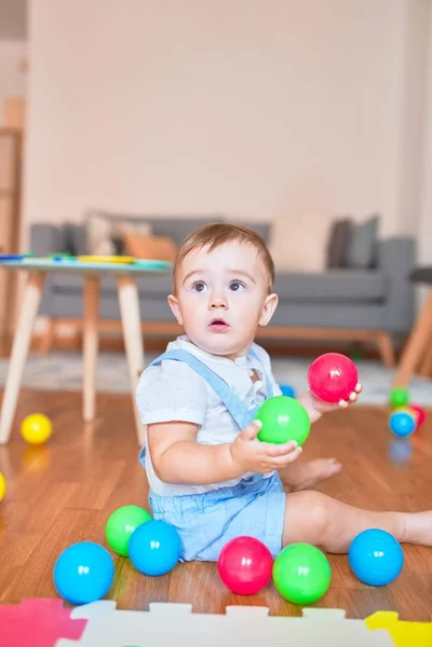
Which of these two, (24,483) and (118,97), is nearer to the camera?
(24,483)

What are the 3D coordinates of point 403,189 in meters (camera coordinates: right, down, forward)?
(1.25, -0.90, 4.47)

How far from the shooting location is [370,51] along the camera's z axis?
14.8 feet

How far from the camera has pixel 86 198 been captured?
15.6 ft

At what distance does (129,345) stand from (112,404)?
1.80 feet

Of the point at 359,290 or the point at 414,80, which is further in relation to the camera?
the point at 414,80

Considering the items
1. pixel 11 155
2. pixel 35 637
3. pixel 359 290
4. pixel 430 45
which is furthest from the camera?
pixel 11 155

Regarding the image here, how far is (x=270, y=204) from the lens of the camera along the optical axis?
465 centimetres

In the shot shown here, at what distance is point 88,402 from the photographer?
2002 millimetres

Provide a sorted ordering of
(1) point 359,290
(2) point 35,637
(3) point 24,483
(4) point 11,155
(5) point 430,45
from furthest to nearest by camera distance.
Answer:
1. (4) point 11,155
2. (5) point 430,45
3. (1) point 359,290
4. (3) point 24,483
5. (2) point 35,637

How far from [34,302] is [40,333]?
3.27 meters

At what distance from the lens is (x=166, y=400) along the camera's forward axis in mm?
916

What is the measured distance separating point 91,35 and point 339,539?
4.43 meters

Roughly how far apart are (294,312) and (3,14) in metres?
3.78

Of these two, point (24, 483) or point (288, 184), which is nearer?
point (24, 483)

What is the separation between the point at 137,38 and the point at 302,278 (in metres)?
2.27

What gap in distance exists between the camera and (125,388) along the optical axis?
2562 millimetres

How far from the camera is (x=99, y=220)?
3797 mm

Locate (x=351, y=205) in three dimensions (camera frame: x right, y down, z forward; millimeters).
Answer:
(934, -815, 4598)

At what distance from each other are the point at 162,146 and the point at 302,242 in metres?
1.38

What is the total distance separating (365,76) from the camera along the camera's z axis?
452cm

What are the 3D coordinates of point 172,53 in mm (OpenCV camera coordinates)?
(-302, -1865, 4602)

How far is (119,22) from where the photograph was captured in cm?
459
